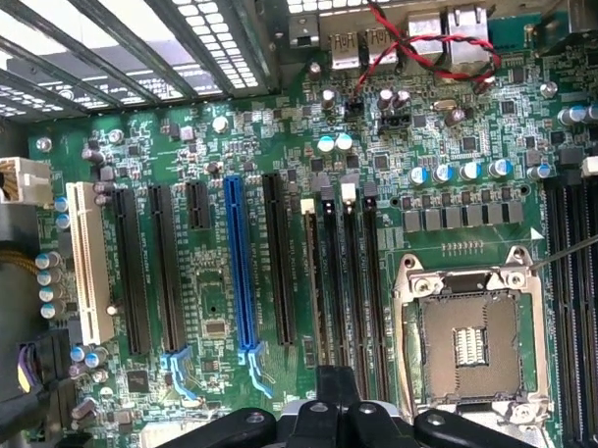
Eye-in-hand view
### How much is the distance from point <349, 316> to point <80, 186>?
A. 5 centimetres B. 28 centimetres C. 16 centimetres D. 9 centimetres
C

### 10 centimetres — is point <373, 164> closer than that to the camera?
A. No B. Yes
A

### What's the depth of point <282, 50> in this frame?
A. 34 centimetres B. 20 centimetres
B

### Can you tell if point <349, 316> is more than 30 centimetres away from the camera?
A. No B. Yes
A

### Depth to point <549, 184>, please.
A. 19 centimetres B. 33 centimetres C. 55 centimetres
A

### Give me the range from the camera to point <351, 107>.
A. 36 centimetres B. 19 centimetres
B

